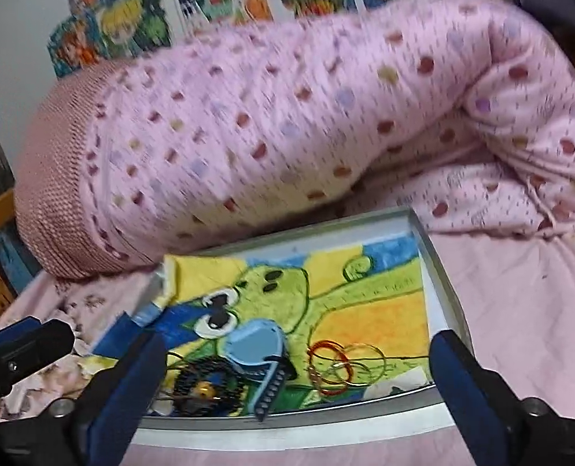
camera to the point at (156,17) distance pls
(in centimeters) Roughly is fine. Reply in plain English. The camera is 94 centimeters from the point at (156,17).
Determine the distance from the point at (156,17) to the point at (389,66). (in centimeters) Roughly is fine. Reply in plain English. About 98 centimeters.
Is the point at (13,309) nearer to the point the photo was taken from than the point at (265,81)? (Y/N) N
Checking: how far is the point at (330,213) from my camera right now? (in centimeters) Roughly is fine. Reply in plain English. Depth: 47 centimeters.
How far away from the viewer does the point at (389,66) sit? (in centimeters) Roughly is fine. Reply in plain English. Depth: 31 centimeters.
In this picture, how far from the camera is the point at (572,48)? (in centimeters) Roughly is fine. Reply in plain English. I'd say 33 centimeters.
